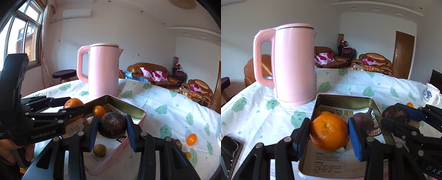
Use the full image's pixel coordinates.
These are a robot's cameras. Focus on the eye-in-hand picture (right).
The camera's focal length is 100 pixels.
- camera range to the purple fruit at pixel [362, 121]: 17.4cm
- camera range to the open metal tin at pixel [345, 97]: 25.9cm
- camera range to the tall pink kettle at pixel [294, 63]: 23.9cm
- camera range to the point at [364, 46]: 392.8cm
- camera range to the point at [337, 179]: 7.7cm
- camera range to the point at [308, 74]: 27.7cm
